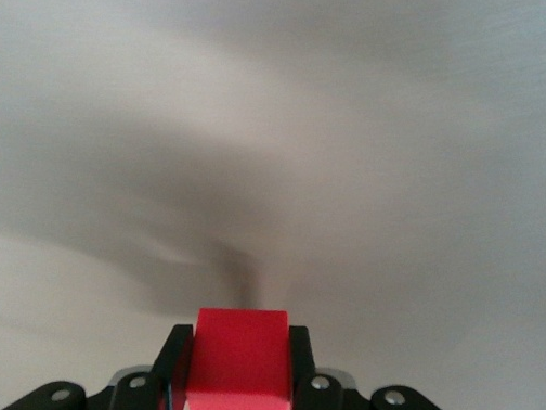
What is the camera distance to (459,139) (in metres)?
0.15

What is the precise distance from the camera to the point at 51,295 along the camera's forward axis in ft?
0.65

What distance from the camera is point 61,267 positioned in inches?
7.47

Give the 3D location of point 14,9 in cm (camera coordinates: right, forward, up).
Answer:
(-8.5, 13.5, 6.4)

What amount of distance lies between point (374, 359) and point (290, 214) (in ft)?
0.30

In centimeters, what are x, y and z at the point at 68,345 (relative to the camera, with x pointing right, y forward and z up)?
(-10.7, 21.6, -7.4)

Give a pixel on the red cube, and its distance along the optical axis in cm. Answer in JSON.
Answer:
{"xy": [238, 370], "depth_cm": 14.3}

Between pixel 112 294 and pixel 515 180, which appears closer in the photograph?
pixel 515 180

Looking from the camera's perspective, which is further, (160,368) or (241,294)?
(241,294)

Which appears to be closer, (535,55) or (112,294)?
(535,55)

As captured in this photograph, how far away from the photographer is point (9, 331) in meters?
0.21

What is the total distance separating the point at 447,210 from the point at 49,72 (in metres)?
0.15

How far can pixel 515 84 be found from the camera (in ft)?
0.45

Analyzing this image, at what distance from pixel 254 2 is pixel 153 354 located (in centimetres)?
17.4

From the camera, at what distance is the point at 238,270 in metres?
0.18

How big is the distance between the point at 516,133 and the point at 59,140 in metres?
0.17

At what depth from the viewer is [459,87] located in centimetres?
13.9

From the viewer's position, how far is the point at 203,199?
165 millimetres
